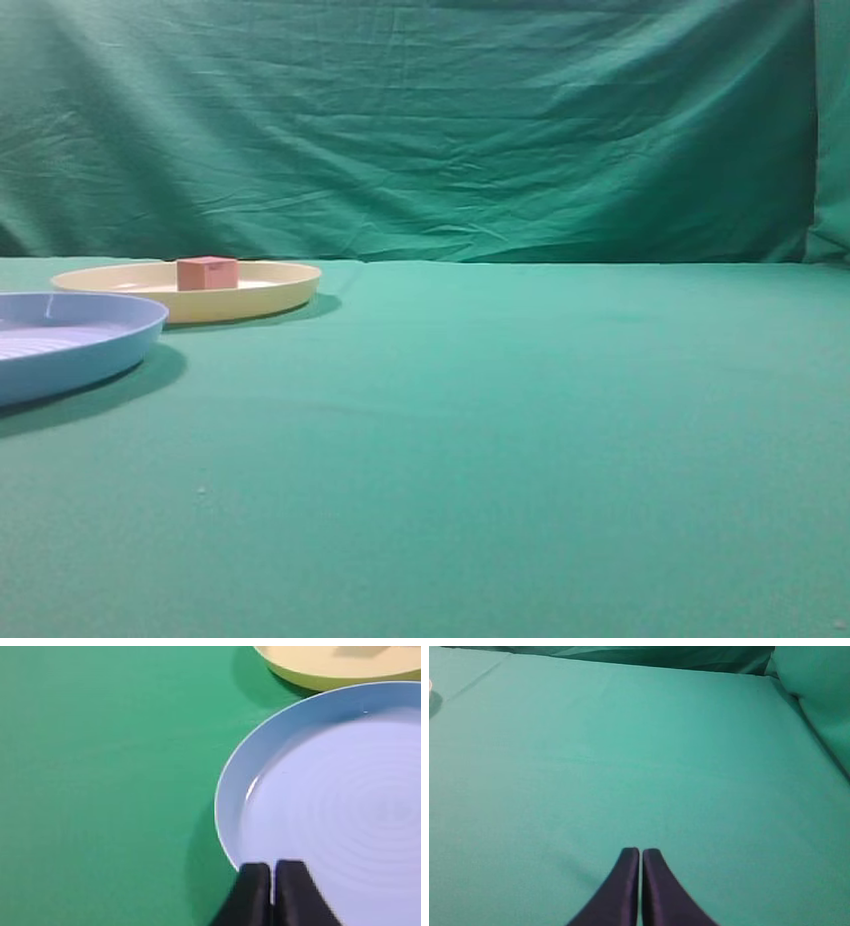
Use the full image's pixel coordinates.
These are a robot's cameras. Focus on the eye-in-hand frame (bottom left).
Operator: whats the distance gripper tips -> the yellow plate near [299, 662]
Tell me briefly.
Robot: My estimate: 360 mm.
